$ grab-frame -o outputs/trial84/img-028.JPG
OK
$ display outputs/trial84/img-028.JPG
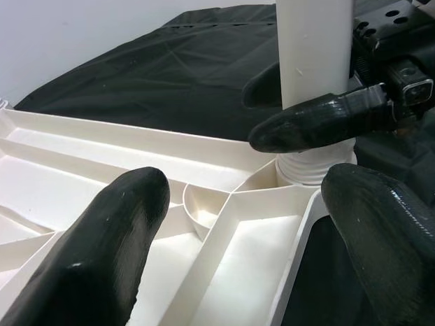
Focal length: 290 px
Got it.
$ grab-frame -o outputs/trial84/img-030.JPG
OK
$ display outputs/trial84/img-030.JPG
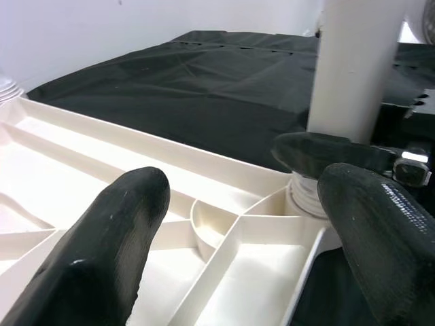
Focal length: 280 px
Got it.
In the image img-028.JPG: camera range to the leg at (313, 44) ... 141mm.
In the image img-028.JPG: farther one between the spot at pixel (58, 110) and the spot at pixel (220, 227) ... The spot at pixel (58, 110).
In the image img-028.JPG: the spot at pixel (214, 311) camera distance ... 165mm.
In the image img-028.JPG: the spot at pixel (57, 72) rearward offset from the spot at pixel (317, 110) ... 353mm.
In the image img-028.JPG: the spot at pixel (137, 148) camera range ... 308mm.
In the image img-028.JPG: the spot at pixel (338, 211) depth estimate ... 89mm.
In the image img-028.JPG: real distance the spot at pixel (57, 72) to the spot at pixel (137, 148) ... 309mm.
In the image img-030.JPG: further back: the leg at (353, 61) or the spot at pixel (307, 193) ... The spot at pixel (307, 193).
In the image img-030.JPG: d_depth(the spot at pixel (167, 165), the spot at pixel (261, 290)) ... 115mm.
